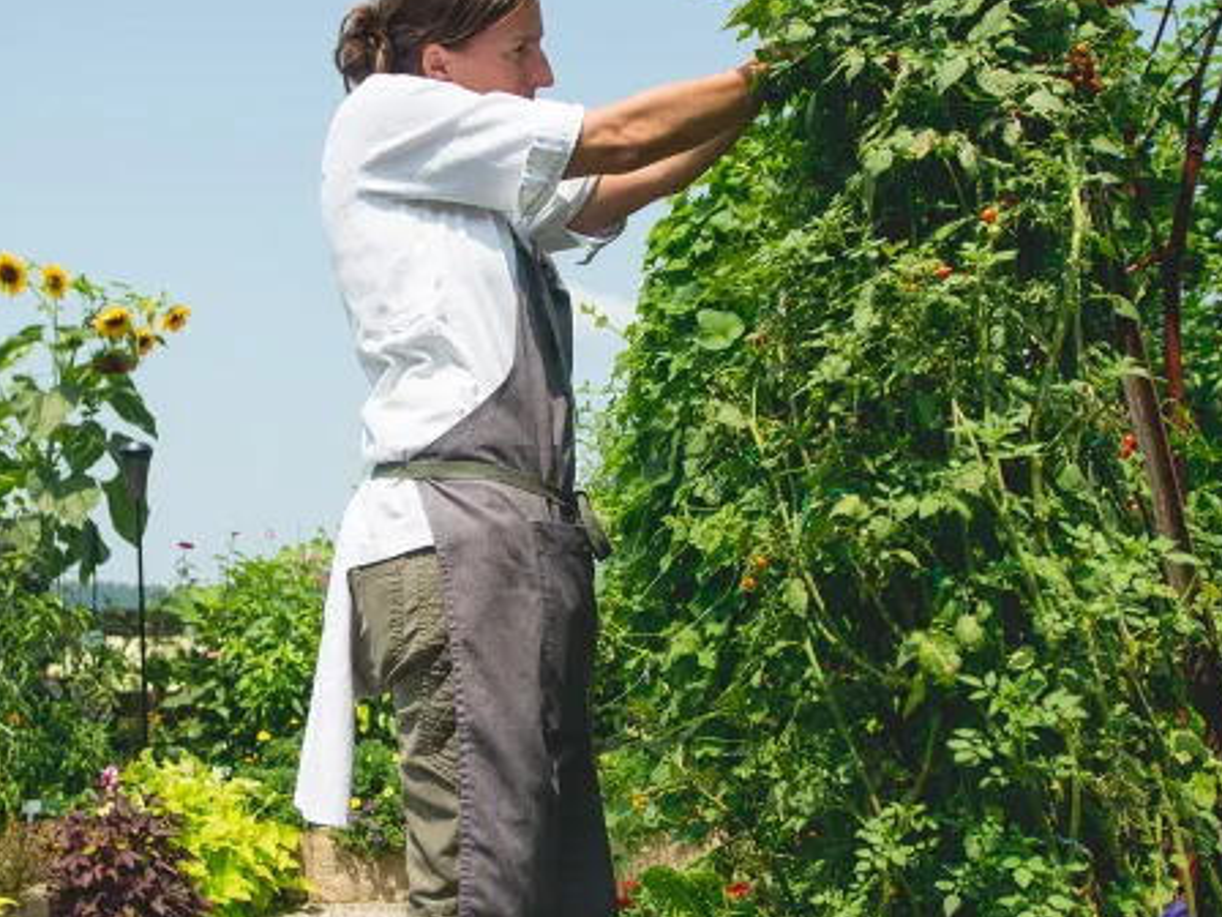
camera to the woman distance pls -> around 1.89 meters
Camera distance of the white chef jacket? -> around 1.95 meters
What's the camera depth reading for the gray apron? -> around 1.91 meters
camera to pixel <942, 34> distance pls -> around 1.74 meters
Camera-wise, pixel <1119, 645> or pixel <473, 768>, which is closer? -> pixel <1119, 645>
